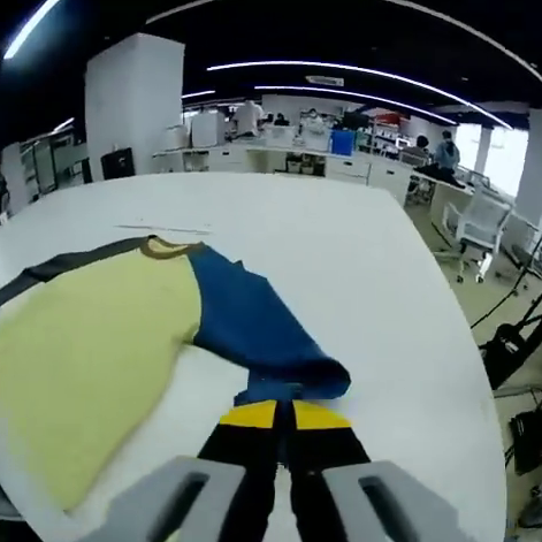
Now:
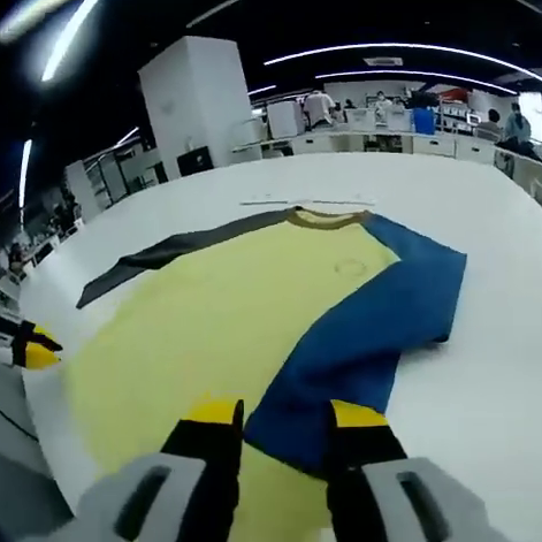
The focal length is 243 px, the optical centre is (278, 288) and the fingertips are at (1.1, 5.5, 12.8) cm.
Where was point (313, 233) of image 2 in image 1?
[152, 262]
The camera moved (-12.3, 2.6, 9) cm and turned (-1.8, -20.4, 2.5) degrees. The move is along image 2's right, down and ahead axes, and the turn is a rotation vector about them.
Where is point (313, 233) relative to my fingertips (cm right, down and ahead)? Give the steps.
Match in image 1: (152, 262)
Lens distortion: too large to triangulate
Estimated depth ≈ 32.8 cm
Right of the camera ≈ 4.8 cm
Down from the camera ≈ -7.7 cm
Offset = (right, down, depth) - fingertips = (4.8, -7.7, 32.8) - (1.1, 5.5, 12.8) = (3.7, -13.2, 20.0) cm
Between the fingers? no
